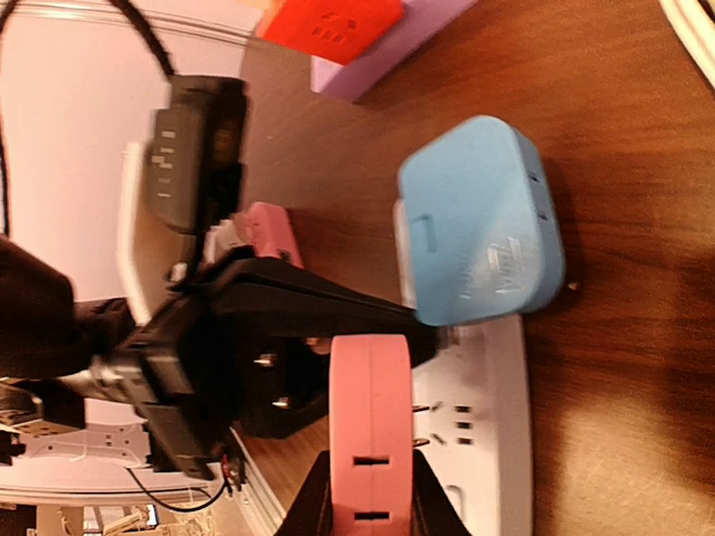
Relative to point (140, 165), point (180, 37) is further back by 52.2 centimetres.
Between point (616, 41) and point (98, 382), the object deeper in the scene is point (98, 382).
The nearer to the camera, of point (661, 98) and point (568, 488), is point (661, 98).
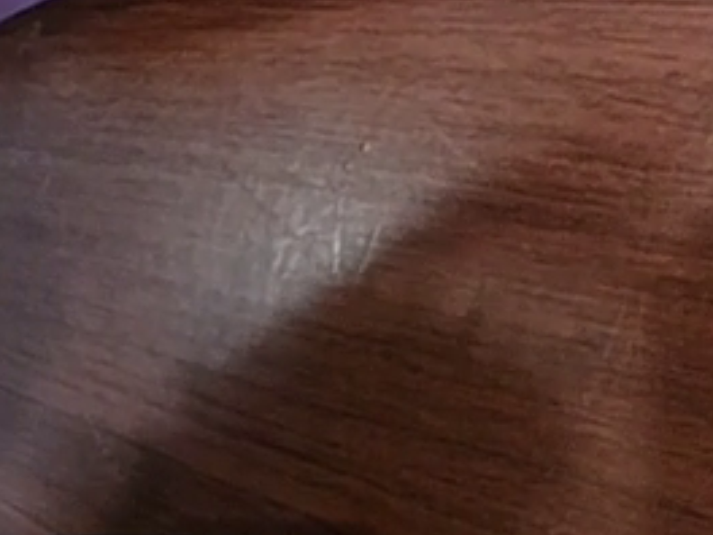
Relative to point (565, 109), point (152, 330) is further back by 3.4 centimetres.
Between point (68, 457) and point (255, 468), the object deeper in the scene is point (68, 457).
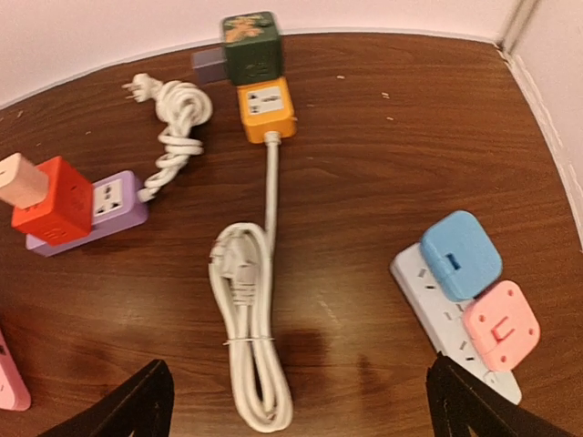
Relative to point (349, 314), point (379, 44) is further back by 12.1 centimetres.
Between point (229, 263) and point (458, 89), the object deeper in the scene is point (458, 89).
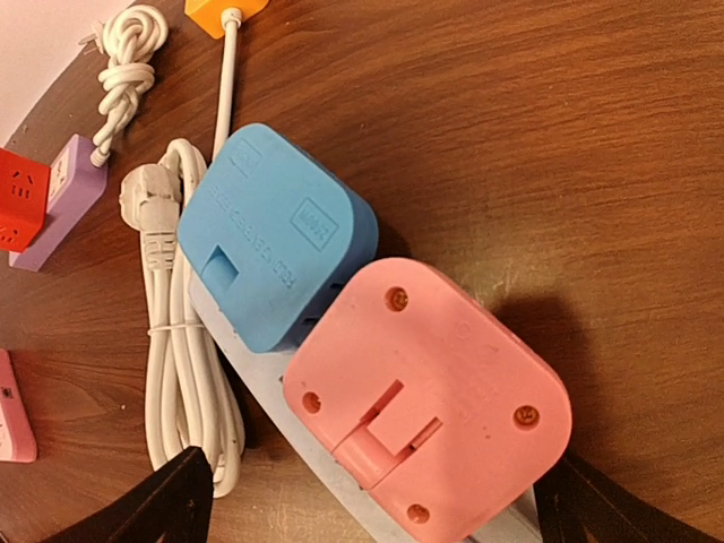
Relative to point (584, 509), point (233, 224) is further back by 5.1 centimetres.
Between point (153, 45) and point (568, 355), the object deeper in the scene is point (153, 45).
